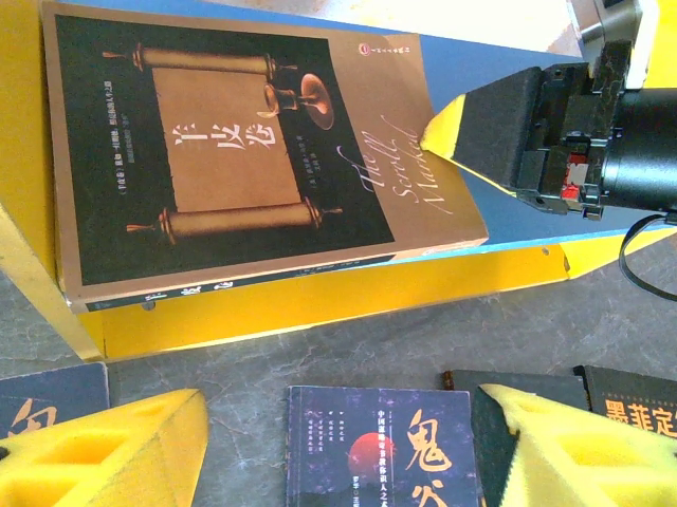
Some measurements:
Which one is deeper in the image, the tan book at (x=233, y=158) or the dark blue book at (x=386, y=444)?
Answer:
dark blue book
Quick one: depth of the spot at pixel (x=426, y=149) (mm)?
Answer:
244
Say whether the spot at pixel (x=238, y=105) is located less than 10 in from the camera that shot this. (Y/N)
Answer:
Y.
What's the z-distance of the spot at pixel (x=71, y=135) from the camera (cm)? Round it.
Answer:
17
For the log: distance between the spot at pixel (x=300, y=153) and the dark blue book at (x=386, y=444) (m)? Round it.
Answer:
0.23
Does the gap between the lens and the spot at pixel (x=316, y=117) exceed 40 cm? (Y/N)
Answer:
N.
